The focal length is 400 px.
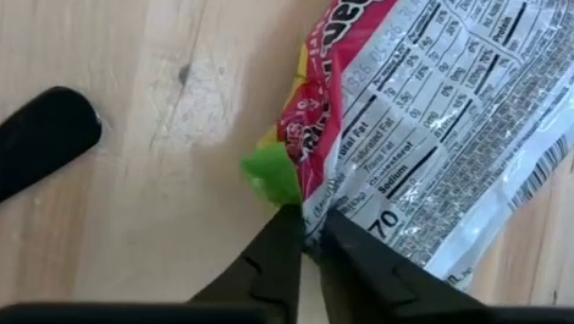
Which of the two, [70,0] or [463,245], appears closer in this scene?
[70,0]

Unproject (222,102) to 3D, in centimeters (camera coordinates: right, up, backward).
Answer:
(-1.8, 1.7, -10.9)

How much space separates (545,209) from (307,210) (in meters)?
0.16

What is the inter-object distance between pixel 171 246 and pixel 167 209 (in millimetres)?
10

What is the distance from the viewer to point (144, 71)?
0.10 m

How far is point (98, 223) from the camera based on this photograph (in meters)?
0.10

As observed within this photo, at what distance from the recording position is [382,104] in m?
0.10

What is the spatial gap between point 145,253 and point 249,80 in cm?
5.5

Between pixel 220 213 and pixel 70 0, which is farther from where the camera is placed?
pixel 220 213

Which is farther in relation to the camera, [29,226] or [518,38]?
[518,38]

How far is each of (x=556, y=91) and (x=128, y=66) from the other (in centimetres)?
11.8

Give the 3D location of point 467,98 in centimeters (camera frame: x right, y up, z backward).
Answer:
(4.8, 1.7, -10.8)

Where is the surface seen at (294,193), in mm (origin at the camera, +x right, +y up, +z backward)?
(2, -8, -103)

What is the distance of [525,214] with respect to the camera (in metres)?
0.19

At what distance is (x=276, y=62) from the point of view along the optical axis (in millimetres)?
116

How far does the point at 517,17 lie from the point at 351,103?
5.4cm

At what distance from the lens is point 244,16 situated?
0.11 m

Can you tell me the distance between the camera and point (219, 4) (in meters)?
0.11

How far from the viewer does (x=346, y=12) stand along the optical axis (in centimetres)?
10.1

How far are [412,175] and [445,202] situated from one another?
0.01 metres

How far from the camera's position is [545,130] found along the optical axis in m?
0.12
